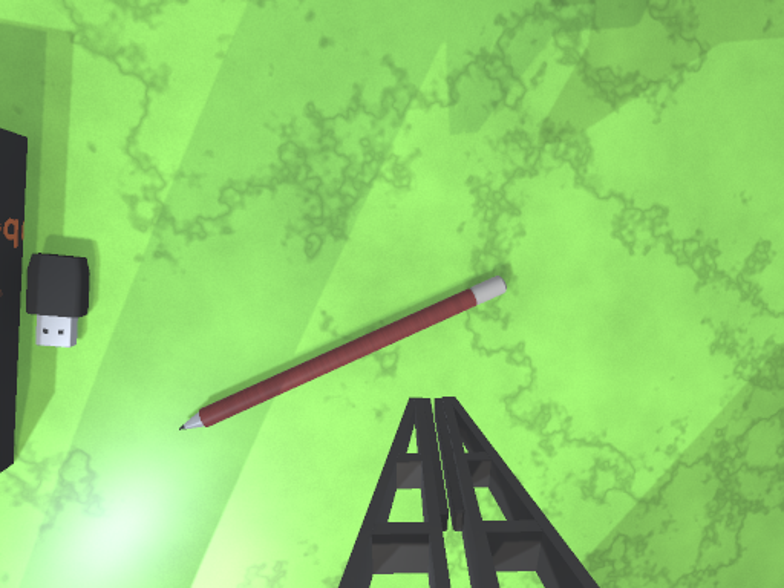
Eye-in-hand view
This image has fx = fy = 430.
1. Should the TCP slide left or right to align with the plug at pixel x=57, y=296? Format: JSON
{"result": "left"}
2. Is the pen at pixel x=346, y=354 left or right of the gripper, and by how much? In cm, please. No need to be exact. Format: JSON Use signs: + is right.
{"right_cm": -3}
3. remaining TCP advance to the plug at pixel x=57, y=296? In cm, please. No need to be exact. Format: JSON
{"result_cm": 7}
4. Is my end effector aligned on the spot at x=326, y=406 inside 4 cm? Format: JSON
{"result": false}
5. Where is the spot at x=507, y=447 vertically relative to where my hand is pointing, in the wrist camera image? In cm, please. No need to be exact. Format: JSON Use signs: + is up.
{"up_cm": -8}
